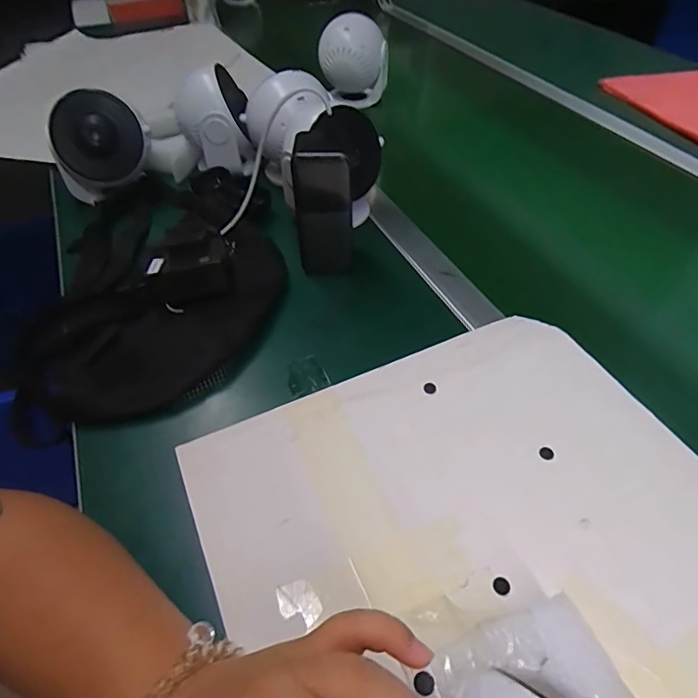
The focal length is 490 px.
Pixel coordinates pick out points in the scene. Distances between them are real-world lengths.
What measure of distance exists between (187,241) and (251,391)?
0.580 feet

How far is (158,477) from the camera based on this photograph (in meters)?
0.366

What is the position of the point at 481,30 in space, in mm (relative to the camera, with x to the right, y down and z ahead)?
(337, -809, 1250)

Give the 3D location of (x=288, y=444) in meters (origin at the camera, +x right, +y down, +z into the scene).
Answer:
(-0.046, 0.074, 0.378)

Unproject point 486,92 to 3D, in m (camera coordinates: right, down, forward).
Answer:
(0.439, -0.818, 1.566)

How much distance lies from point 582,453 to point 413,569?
15.7cm

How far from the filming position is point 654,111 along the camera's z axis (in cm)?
83.4

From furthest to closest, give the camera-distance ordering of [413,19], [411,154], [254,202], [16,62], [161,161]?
[411,154] > [413,19] > [16,62] > [161,161] > [254,202]

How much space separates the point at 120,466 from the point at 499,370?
317 millimetres

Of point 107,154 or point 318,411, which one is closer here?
point 318,411

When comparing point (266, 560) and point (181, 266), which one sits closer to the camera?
point (266, 560)

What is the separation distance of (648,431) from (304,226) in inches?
13.69

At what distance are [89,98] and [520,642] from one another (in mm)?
654

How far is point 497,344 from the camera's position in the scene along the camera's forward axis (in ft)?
1.462

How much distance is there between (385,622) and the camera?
202 mm

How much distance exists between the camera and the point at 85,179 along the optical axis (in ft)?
1.971

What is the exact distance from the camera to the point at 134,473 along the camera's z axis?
0.369 meters

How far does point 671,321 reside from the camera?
1293 millimetres

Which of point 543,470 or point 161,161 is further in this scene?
point 161,161

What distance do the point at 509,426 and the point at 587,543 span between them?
9.9 cm

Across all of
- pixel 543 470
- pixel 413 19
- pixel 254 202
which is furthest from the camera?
pixel 413 19

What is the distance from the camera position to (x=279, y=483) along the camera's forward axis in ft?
1.169

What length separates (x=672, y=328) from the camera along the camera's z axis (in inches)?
50.94
